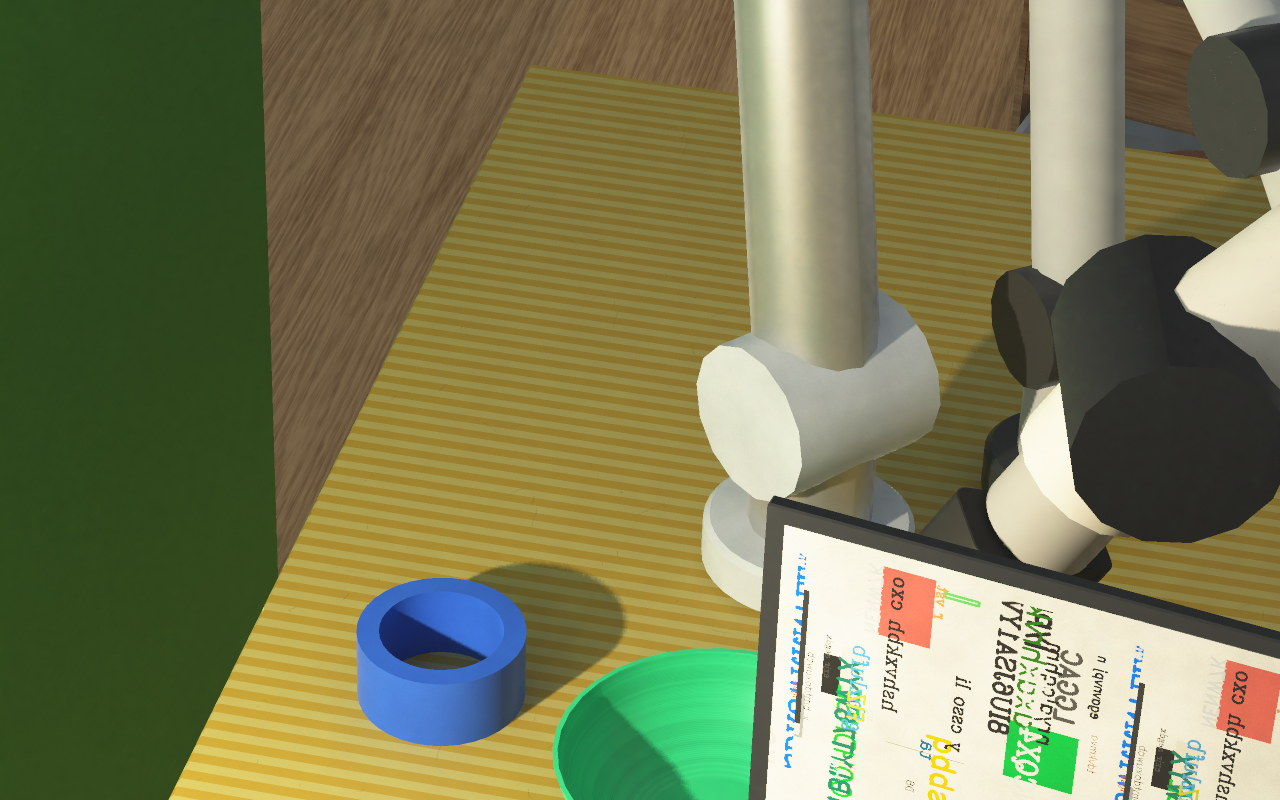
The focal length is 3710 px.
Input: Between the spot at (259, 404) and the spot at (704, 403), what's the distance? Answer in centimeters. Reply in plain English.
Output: The distance of the spot at (259, 404) from the spot at (704, 403) is about 87 cm.
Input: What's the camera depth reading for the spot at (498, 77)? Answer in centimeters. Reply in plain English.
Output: The photo places the spot at (498, 77) at a depth of 429 cm.
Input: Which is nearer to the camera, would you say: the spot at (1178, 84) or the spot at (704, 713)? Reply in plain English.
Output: In this photo, of the spot at (1178, 84) and the spot at (704, 713), the one closer to the camera is the spot at (704, 713).
